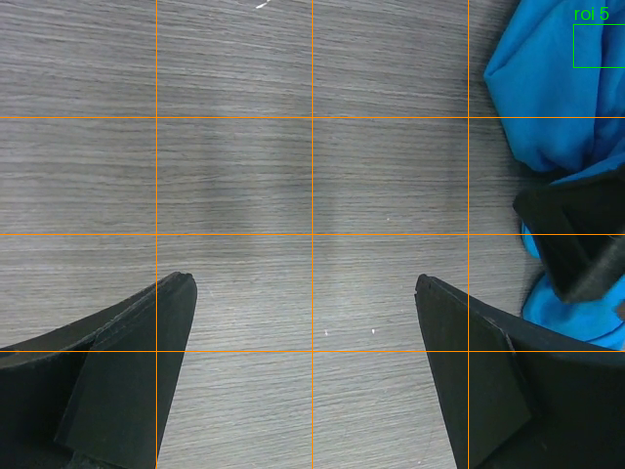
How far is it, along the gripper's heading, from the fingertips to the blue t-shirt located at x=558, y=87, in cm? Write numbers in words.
Fourteen centimetres.
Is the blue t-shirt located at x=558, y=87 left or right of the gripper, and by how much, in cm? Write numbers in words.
Sixteen centimetres to the right.
